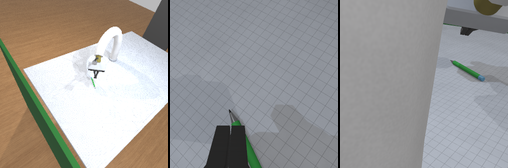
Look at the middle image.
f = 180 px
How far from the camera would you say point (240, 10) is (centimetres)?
about 28.4 centimetres
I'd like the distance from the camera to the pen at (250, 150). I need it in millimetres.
about 196 millimetres
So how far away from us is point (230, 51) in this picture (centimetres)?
about 25.8 centimetres
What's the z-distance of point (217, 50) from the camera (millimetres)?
about 262 millimetres
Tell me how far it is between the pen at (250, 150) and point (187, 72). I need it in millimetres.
about 143 millimetres
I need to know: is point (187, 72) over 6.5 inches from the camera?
yes
